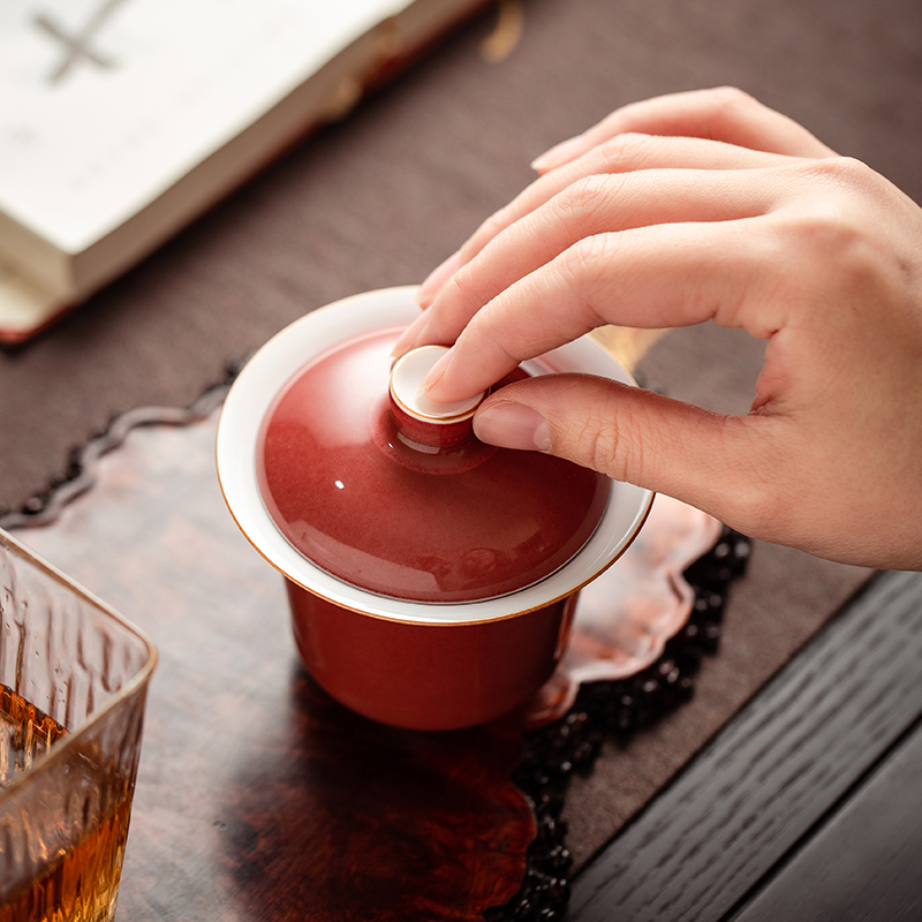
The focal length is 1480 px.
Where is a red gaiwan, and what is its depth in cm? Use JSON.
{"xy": [410, 520], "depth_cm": 31.5}
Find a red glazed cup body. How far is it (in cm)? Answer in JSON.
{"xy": [390, 628], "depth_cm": 32.2}
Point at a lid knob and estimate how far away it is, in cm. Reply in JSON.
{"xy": [424, 409], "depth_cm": 31.8}
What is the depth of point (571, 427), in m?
0.316
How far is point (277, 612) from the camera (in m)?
0.379
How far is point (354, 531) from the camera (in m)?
0.316
